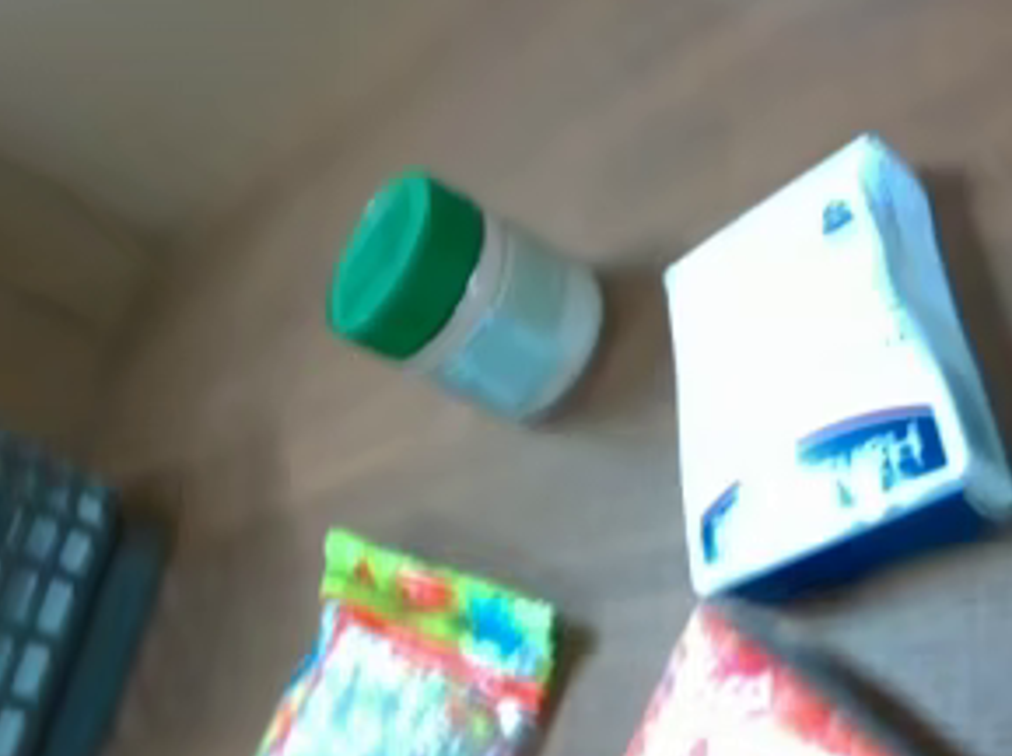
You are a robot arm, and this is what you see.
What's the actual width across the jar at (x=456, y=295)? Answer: That'd be about 6.0cm.
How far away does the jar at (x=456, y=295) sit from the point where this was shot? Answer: Depth: 37.9cm.
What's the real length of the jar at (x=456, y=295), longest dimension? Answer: 9.6cm or so.
